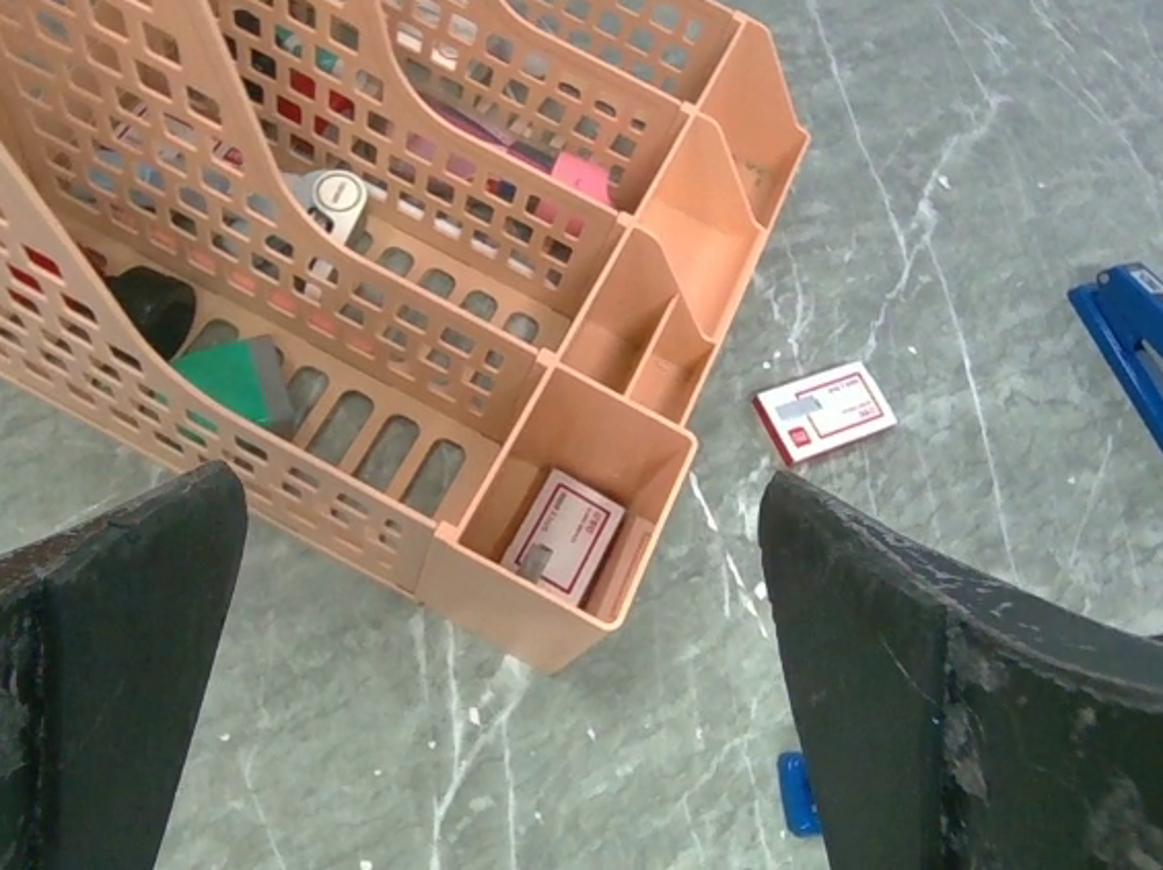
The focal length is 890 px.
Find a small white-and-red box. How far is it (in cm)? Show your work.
Position in the image: (824, 408)
Opposite edges: (810, 374), (839, 447)
Apparent size = sqrt((839 - 810)^2 + (447 - 374)^2) = 79 px
Actual size: about 4.0 cm
Distance from the camera = focal length * actual size / apparent size = 890 * 4.0 / 79 = 45.1 cm
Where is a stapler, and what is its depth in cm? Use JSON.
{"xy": [1135, 313], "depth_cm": 50.9}
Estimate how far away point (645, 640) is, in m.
0.387
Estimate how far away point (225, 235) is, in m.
0.368
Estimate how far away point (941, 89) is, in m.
0.611
